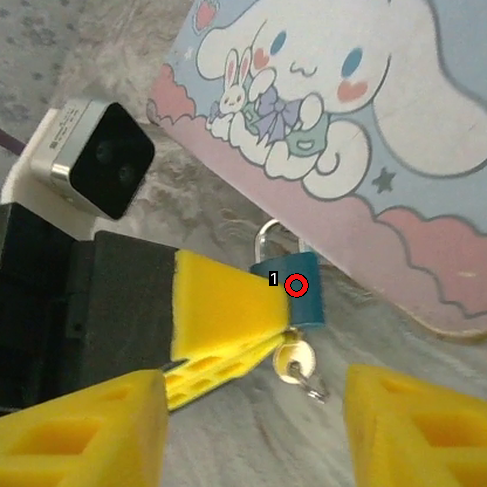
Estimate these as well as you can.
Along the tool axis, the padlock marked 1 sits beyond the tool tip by 0.054 meters.
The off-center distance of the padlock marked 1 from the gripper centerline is 0.013 meters right.
